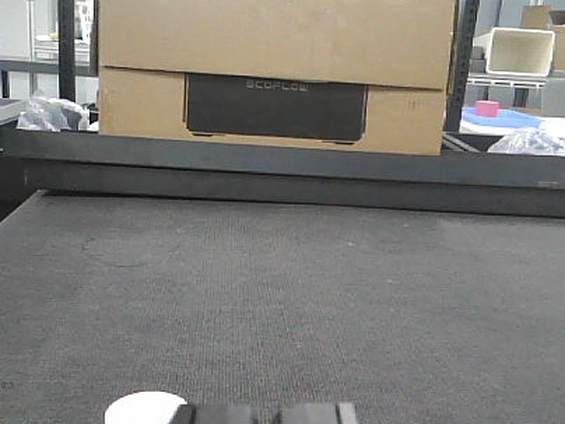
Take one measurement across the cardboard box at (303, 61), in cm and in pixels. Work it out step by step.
Real size: about 45.6 cm
Endpoints: (93, 47), (448, 72)
Apparent size = sqrt((448 - 93)^2 + (72 - 47)^2) = 356 px
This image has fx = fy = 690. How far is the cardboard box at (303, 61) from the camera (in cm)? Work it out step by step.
Distance from the camera = focal length * real size / apparent size = 690 * 45.6 / 356 = 88.4 cm
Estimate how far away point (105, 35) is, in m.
0.856
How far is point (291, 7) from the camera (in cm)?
84.7
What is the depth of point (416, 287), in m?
0.653
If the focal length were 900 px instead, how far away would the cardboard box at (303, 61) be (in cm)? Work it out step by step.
Distance from the camera = focal length * real size / apparent size = 900 * 45.6 / 356 = 115.3 cm
